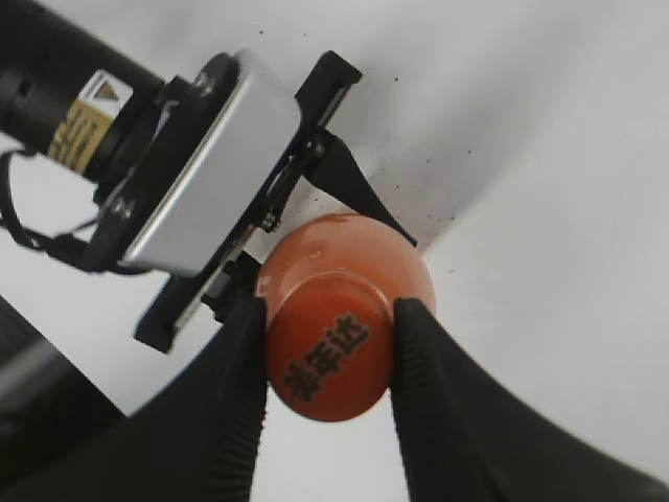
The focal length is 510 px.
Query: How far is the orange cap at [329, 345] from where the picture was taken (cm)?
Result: About 10.5 cm from the camera.
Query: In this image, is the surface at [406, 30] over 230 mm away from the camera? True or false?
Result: true
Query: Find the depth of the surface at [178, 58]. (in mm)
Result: I'd estimate 361 mm.
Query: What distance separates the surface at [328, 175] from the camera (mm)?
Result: 232 mm from the camera.
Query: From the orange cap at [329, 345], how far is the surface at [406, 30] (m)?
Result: Around 0.288 m.
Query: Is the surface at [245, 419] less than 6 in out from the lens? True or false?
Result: true
